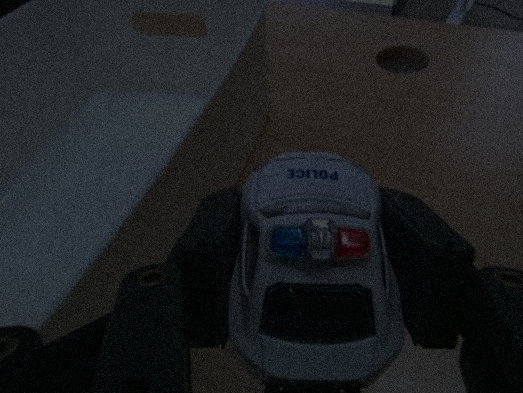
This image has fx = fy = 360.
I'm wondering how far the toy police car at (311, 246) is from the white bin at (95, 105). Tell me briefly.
About 32.9 cm.
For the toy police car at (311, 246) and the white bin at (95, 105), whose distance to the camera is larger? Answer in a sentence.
That would be the white bin.
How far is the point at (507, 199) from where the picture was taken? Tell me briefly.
Around 22.1 cm.
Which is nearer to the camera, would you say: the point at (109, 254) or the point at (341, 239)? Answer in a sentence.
The point at (341, 239) is the nearer one.
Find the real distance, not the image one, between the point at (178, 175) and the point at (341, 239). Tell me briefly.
10.0 cm or so.
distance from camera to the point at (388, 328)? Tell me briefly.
Maybe 7.7 cm.
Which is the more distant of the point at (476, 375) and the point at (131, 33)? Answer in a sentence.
The point at (131, 33) is further away.
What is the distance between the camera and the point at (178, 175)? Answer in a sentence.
That's 16.3 cm.
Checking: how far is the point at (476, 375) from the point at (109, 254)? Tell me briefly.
~11.6 cm
